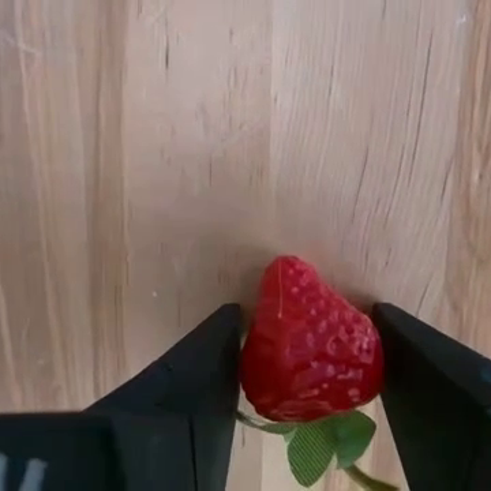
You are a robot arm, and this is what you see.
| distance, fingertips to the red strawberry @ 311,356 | 2.7 centimetres |
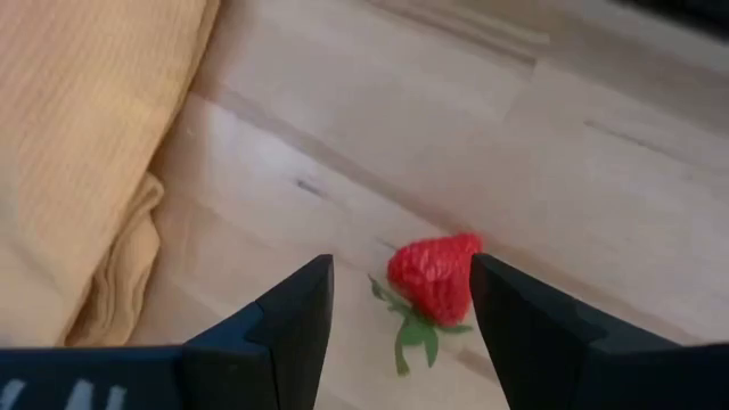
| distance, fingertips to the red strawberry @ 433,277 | 2.1 centimetres |
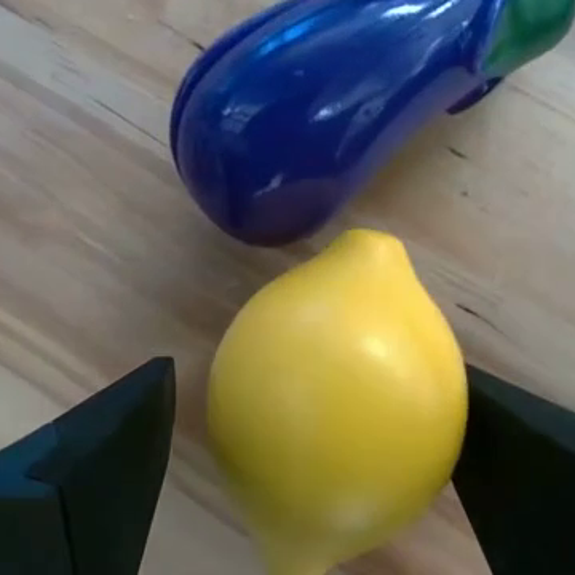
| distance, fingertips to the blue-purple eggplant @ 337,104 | 5.5 centimetres |
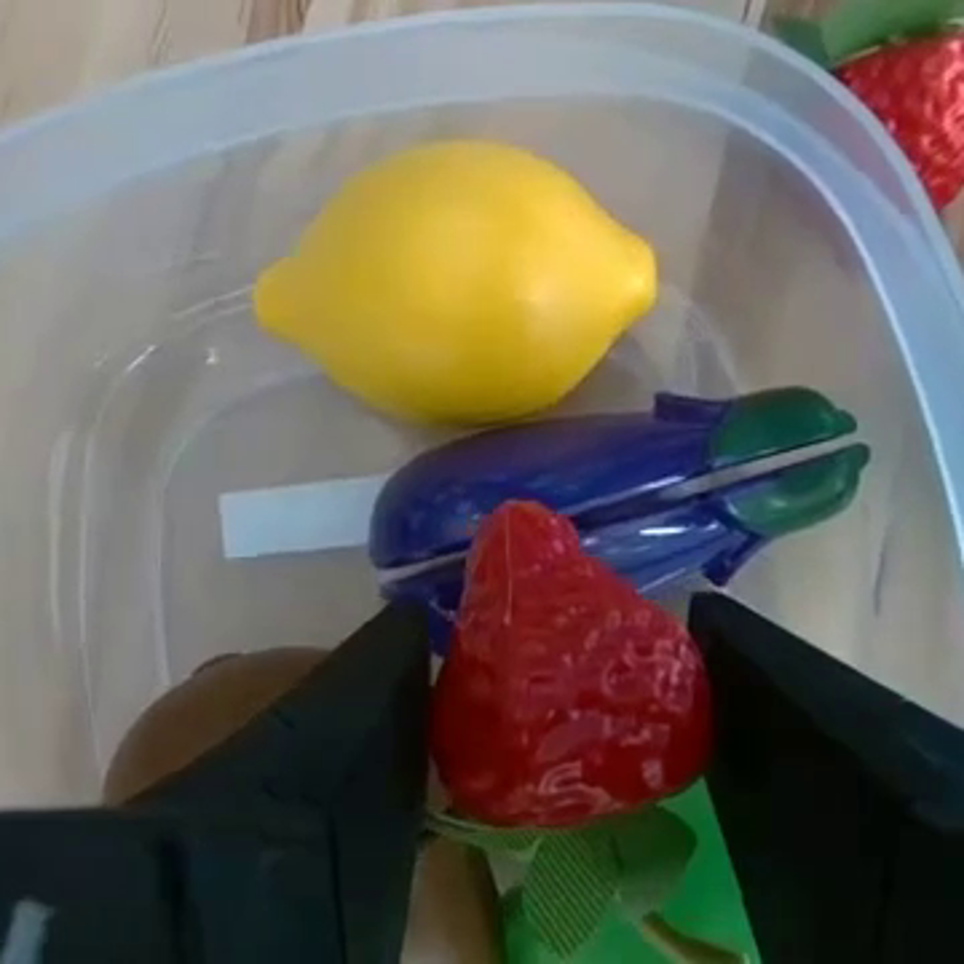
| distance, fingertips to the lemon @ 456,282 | 5.0 centimetres |
